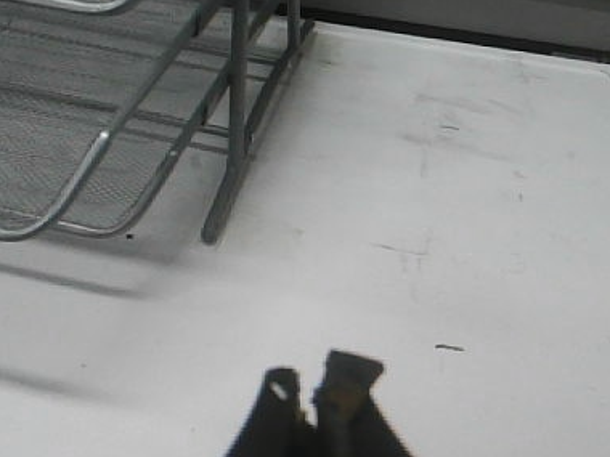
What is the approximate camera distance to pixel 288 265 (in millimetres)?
469

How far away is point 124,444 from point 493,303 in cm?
21.8

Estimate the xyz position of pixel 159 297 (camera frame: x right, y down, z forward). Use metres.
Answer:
(-0.081, 0.039, 0.442)

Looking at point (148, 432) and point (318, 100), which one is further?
point (318, 100)

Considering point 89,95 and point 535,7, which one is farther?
point 535,7

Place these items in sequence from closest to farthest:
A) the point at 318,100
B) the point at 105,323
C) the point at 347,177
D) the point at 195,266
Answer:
1. the point at 105,323
2. the point at 195,266
3. the point at 347,177
4. the point at 318,100

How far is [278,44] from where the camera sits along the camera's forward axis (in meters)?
0.633

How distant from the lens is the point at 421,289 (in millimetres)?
462

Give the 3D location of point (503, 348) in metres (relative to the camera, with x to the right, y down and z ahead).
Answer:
(0.107, 0.065, 0.432)

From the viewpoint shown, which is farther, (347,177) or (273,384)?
(347,177)

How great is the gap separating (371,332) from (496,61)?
1.067 ft

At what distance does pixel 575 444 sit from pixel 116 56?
0.417m

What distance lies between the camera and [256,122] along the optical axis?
0.544 m

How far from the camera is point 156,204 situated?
1.643 ft

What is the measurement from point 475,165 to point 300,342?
0.674ft

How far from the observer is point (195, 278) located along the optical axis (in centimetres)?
45.6

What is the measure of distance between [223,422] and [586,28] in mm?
459

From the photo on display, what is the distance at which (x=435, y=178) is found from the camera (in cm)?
54.0

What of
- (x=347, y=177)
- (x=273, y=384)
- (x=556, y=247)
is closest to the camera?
(x=273, y=384)

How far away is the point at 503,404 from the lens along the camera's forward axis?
40.4cm

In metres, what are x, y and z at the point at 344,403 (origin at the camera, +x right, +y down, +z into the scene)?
(0.005, 0.022, 0.098)

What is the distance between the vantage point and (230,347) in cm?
42.0

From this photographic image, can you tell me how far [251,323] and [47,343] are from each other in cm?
10.7
